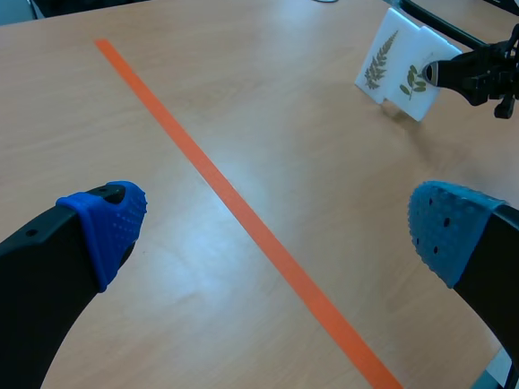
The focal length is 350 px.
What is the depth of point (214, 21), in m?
0.56
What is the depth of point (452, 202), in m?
0.09
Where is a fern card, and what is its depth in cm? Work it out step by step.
Location: (396, 32)
Edges: (367, 93), (405, 18)
Size in pixels = sqrt((405 - 367)**2 + (93 - 18)**2) = 84 px
Physical size ~ 10.4 cm
Depth = focal length * physical size / size in pixels = 350 * 10.4 / 84 = 43.3 cm
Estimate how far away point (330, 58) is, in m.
0.54
